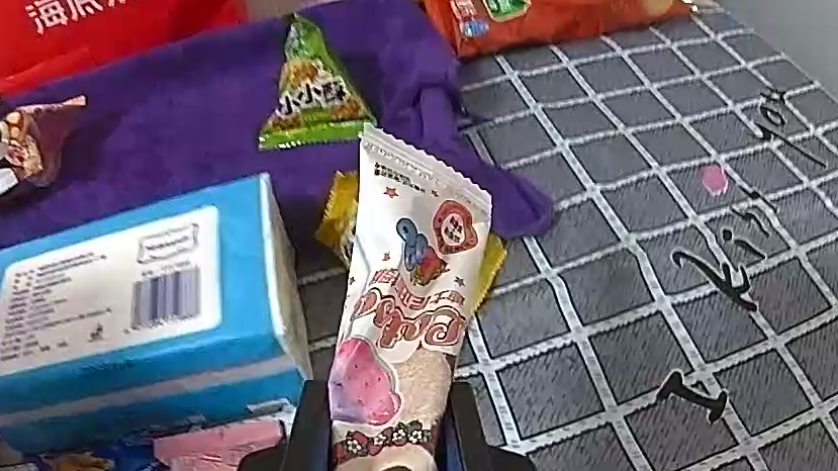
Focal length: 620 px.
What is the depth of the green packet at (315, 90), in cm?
37.3
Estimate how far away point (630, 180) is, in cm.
31.3
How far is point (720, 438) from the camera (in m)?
0.212
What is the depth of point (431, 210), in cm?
13.1
